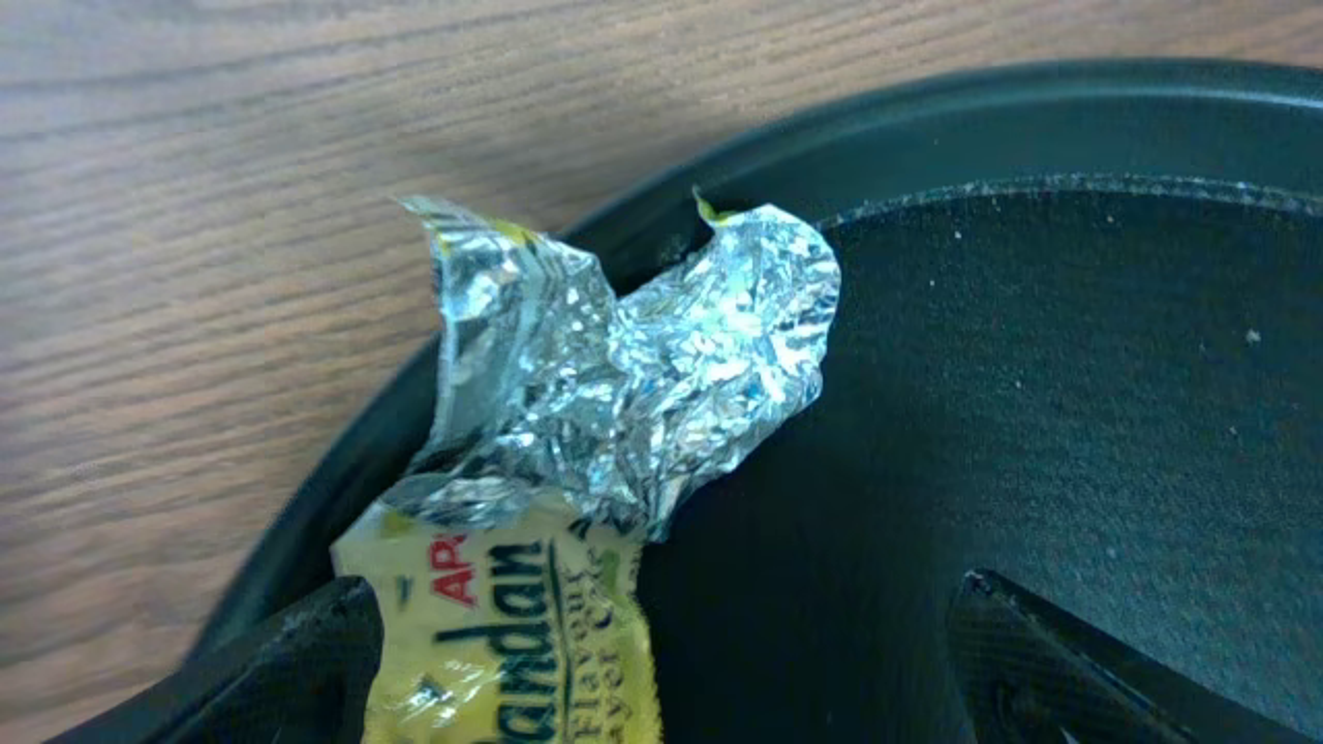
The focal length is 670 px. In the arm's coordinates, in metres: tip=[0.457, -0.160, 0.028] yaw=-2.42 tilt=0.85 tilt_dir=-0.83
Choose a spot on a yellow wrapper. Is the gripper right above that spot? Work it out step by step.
Yellow wrapper: pixel (517, 654)
Spot straight below the gripper: (664, 620)
Error right in the picture ≈ -0.021 m
Error up in the picture ≈ -0.006 m
Picture right, in the arm's axes = (cos(yaw), sin(yaw)) = (cos(-2.42), sin(-2.42)) = (-0.751, -0.661)
Picture up, in the arm's axes = (-sin(yaw), cos(yaw)) = (0.661, -0.751)
Move = error right * picture right + error up * picture up = -0.021 * (-0.751, -0.661) + (-0.006) * (0.661, -0.751) = (0.012, 0.018) m
New position = tip + move = (0.457, -0.160) + (0.012, 0.018) = (0.469, -0.142) m
Length of the move = sqrt(0.012^2 + 0.018^2) = 0.022 m
Lined up (within 0.02 m)? 0.022 >= 0.02, so no
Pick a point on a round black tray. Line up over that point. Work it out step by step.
Round black tray: pixel (1059, 432)
Spot straight below the gripper: (664, 620)
Error right in the picture ≈ 0.078 m
Error up in the picture ≈ 0.035 m
Picture right, in the arm's axes = (cos(yaw), sin(yaw)) = (cos(-2.42), sin(-2.42)) = (-0.751, -0.661)
Picture up, in the arm's axes = (-sin(yaw), cos(yaw)) = (0.661, -0.751)
Move = error right * picture right + error up * picture up = 0.078 * (-0.751, -0.661) + 0.035 * (0.661, -0.751) = (-0.035, -0.078) m
New position = tip + move = (0.457, -0.160) + (-0.035, -0.078) = (0.422, -0.238) m
Length of the move = sqrt((-0.035)^2 + (-0.078)^2) = 0.085 m
Lined up before moving (within 0.02 m)? 0.085 >= 0.02, so no
